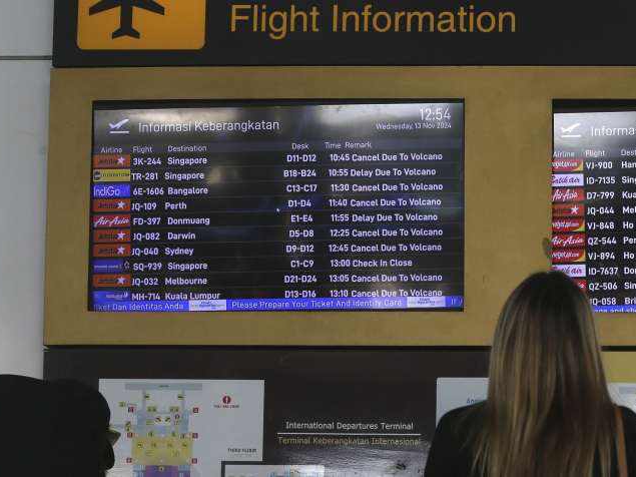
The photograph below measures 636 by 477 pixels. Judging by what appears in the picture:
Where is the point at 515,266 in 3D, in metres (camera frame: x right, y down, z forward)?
(0.73, 0.10, 7.08)

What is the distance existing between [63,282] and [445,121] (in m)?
1.57

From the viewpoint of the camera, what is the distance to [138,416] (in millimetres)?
7258

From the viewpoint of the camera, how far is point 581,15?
7.23 m

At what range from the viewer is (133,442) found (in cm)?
723

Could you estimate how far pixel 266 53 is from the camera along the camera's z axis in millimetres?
7380

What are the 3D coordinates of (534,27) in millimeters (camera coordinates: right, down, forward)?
(818, -797, 7258)

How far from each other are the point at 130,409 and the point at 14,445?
96.3 inches

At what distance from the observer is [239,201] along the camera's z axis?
7.27 meters

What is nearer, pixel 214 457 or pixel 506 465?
pixel 506 465

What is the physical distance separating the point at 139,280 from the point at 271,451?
82 centimetres

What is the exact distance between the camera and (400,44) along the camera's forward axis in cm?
731

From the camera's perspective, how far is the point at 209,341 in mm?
7186

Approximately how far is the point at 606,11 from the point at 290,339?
1.71 meters

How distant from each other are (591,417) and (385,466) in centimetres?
279

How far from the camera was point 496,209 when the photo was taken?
7114 mm

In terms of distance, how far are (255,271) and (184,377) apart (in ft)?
1.59

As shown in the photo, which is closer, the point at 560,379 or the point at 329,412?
the point at 560,379

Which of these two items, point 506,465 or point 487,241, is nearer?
point 506,465

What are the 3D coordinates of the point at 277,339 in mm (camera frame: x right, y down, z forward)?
(-149, 375, 7145)

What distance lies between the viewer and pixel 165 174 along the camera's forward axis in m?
7.32
